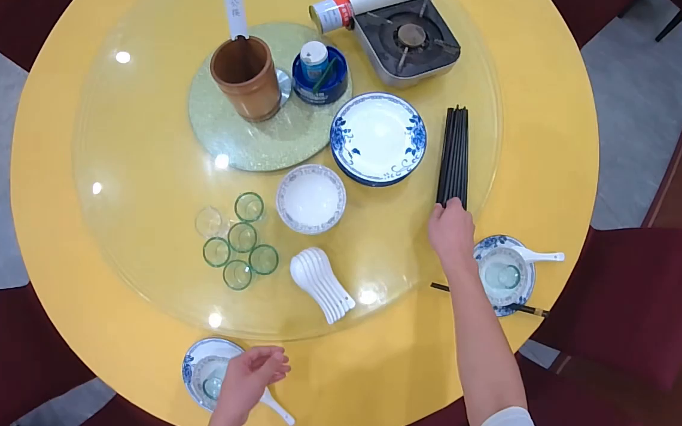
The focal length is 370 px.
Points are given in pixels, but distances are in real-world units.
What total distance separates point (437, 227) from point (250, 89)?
0.373 meters

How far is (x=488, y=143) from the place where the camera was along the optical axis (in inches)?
27.93

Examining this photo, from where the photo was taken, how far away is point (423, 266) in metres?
0.682

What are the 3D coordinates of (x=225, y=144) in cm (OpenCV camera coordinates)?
(-22.8, -13.6, 69.7)

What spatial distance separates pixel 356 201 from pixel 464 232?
9.06 inches

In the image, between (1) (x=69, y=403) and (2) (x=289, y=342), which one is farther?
(1) (x=69, y=403)

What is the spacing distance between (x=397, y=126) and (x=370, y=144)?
5.9 centimetres

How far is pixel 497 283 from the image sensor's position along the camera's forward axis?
64.0 cm

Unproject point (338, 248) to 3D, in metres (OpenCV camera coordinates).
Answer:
(-0.004, 0.065, 0.678)

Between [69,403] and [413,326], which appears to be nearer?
[413,326]

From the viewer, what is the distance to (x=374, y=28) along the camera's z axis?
634 millimetres

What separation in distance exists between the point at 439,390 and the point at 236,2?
790mm

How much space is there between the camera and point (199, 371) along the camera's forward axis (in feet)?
2.028

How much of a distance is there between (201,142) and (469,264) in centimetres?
54.8

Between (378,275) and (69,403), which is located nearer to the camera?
(378,275)

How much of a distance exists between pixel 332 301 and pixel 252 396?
236mm

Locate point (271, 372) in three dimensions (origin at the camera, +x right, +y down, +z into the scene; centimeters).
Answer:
(-10.2, 22.6, 48.7)

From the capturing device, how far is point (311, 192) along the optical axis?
59.3 centimetres

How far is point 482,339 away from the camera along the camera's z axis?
417 mm

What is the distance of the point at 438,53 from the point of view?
0.638m

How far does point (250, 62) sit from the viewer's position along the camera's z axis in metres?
0.570
